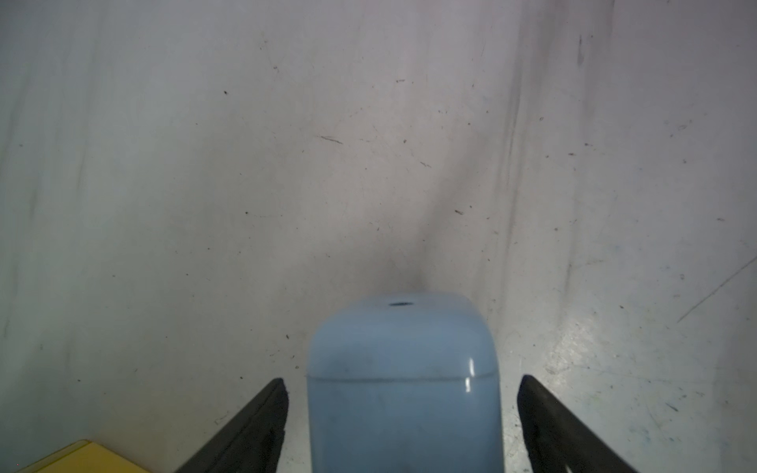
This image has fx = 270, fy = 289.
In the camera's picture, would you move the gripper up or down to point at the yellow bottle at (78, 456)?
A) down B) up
A) down
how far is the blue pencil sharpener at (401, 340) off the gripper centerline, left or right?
right 0.2 cm
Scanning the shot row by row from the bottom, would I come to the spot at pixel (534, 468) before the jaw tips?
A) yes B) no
A) yes
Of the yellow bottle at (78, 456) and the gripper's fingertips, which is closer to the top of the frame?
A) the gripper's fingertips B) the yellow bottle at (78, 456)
A) the gripper's fingertips
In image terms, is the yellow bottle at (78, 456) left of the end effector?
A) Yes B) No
A) Yes
